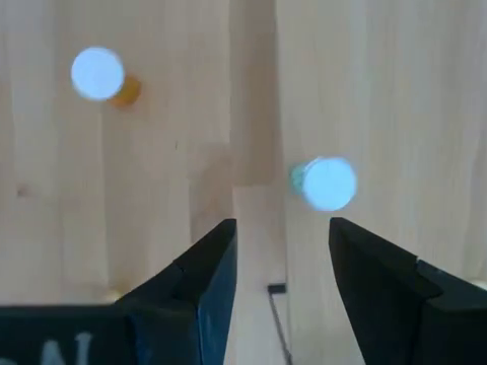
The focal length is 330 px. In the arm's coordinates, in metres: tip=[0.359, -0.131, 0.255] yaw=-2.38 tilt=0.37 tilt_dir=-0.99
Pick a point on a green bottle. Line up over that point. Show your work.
Green bottle: pixel (326, 185)
Going straight down, the gripper lands at: (243, 200)
Error right in the image ≈ 0.033 m
Error up in the image ≈ 0.017 m
Image right, in the arm's axes = (cos(yaw), sin(yaw)) = (cos(-2.38), sin(-2.38)) = (-0.724, -0.690)
Image up, in the arm's axes = (-sin(yaw), cos(yaw)) = (0.690, -0.724)
Move = error right · image right + error up · image up = 0.033 · (-0.724, -0.690) + 0.017 · (0.690, -0.724) = (-0.012, -0.035) m
Target = tip + move = (0.359, -0.131) + (-0.012, -0.035) = (0.347, -0.166) m
Length of the move = √((-0.012)² + (-0.035)²) = 0.037 m
Lined up before moving (within 0.02 m)? 0.037 ≥ 0.02, so no
